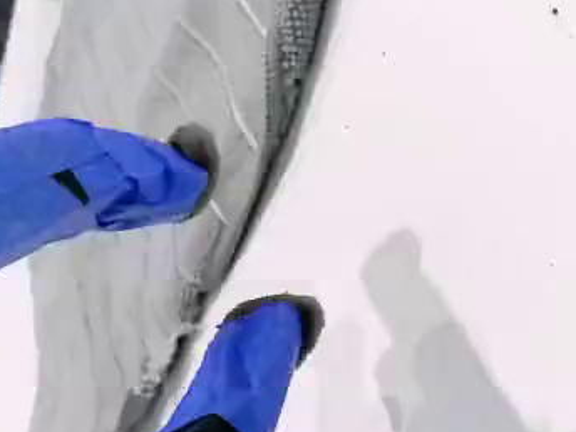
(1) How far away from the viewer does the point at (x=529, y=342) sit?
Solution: 109 mm
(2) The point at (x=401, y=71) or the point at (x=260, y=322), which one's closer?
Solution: The point at (x=260, y=322)
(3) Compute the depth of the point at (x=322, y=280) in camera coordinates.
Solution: 161 mm
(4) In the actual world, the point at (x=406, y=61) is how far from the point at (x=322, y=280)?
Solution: 49 mm
